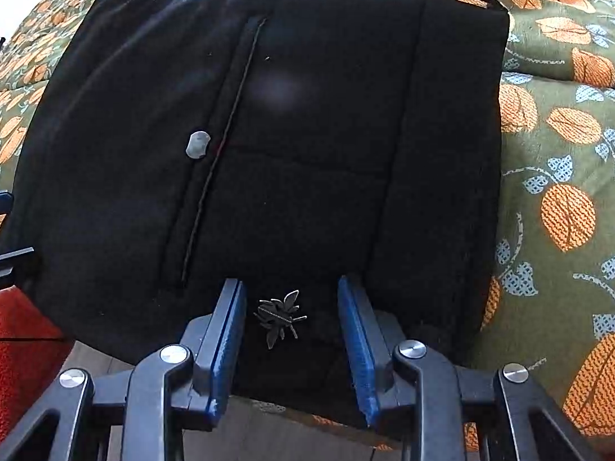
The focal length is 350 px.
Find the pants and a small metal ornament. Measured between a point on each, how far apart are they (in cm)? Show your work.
Pants: at (284, 127), depth ≈ 12.4 cm
Small metal ornament: at (280, 317), depth ≈ 11.4 cm
Difference across the image ≈ 6.6 cm
Depth difference = 12.4 − 11.4 = 1.0 cm
Distance = √(difference across the image² + depth difference²) = √(6.6² + 1.0²) = 6.7 cm
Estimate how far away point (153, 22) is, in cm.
15.3
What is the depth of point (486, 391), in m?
0.063
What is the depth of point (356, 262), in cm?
11.3
